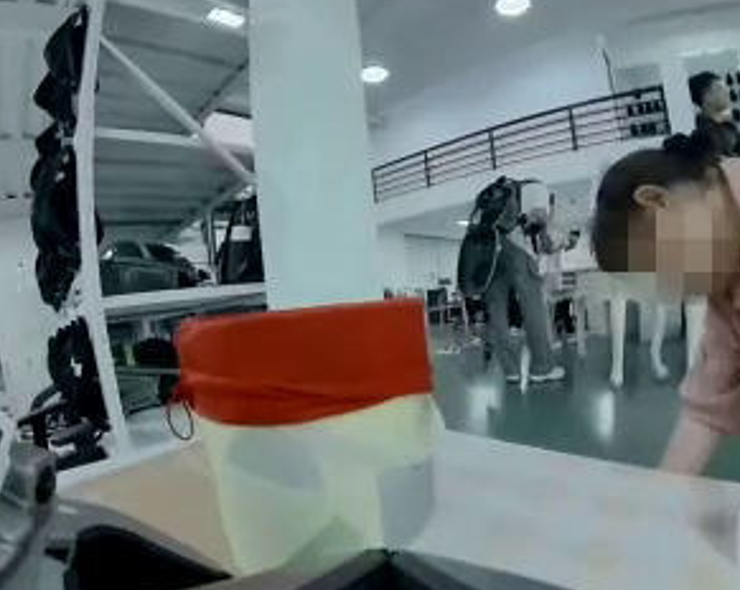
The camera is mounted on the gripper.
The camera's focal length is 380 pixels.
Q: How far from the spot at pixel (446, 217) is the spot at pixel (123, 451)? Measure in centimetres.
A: 631.7
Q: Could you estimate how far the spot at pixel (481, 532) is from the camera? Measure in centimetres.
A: 26.0
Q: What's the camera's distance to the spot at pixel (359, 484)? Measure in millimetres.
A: 214
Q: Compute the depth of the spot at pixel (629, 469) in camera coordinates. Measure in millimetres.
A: 310
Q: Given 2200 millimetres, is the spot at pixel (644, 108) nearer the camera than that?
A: nope
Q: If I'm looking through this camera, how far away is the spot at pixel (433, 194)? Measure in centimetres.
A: 683.4
